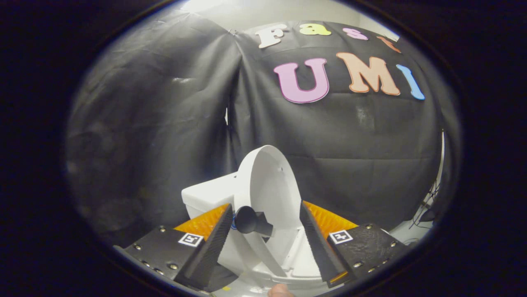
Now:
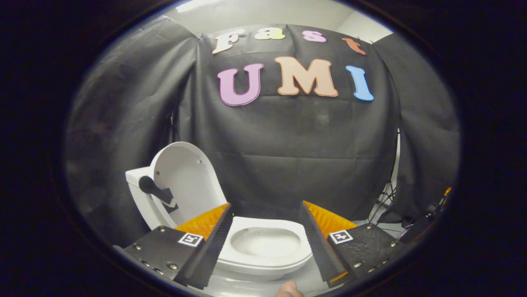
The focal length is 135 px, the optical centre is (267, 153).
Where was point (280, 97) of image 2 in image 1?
[351, 94]
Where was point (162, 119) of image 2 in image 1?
[219, 118]
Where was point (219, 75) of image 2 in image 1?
[275, 70]
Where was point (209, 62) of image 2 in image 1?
[258, 57]
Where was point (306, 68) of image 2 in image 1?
[368, 65]
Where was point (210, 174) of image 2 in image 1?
[289, 184]
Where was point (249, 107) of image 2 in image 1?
[318, 104]
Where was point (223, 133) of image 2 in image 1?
[292, 133]
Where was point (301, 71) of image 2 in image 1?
[365, 68]
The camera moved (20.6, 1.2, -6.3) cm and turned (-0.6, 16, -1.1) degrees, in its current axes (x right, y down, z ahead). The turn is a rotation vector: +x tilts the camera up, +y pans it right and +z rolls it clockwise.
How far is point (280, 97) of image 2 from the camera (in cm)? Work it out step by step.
In image 1: (351, 94)
Lens distortion: too large to triangulate
Depth ≈ 70.3 cm
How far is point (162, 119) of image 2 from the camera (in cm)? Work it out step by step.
In image 1: (219, 118)
Lens distortion: too large to triangulate
Depth ≈ 59.3 cm
